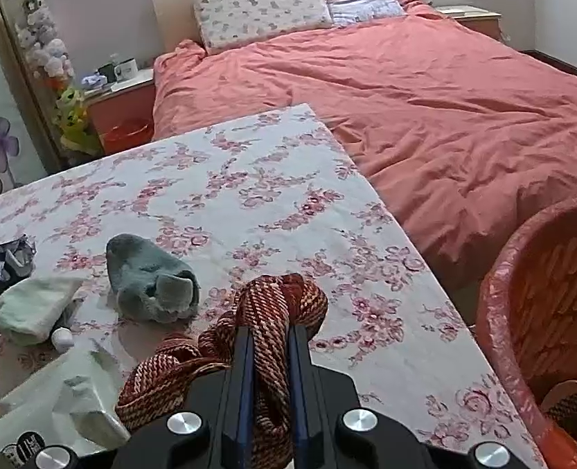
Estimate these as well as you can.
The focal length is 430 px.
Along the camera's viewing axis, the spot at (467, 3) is 2361 millimetres out.
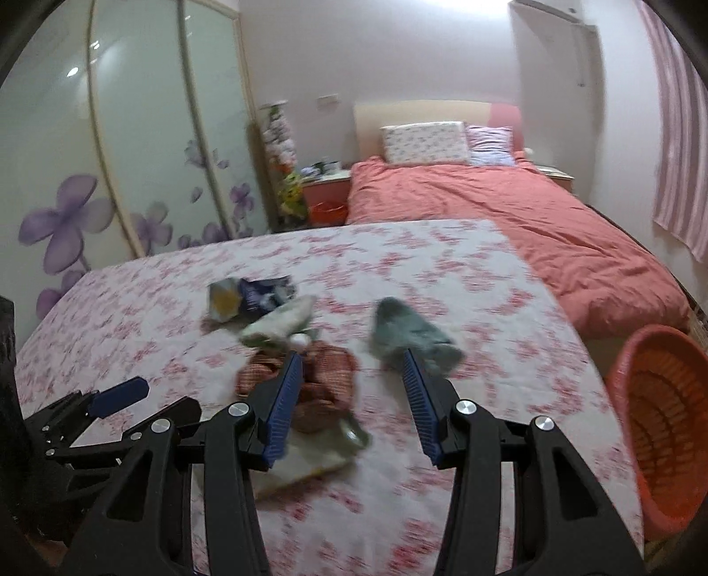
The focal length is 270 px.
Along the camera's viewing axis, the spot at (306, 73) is 1736 millimetres out.
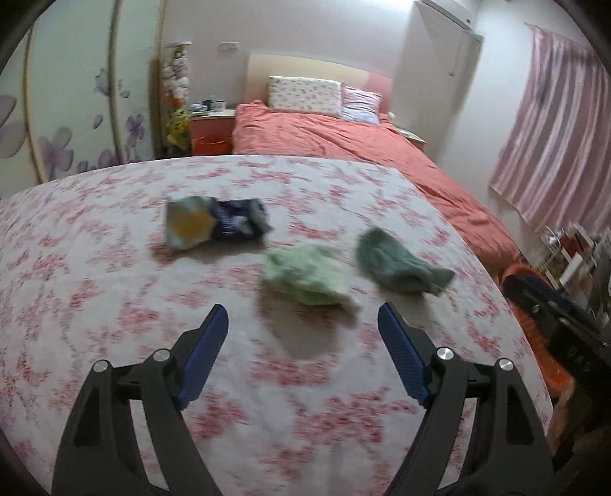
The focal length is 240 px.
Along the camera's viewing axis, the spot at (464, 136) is 2234 millimetres out.
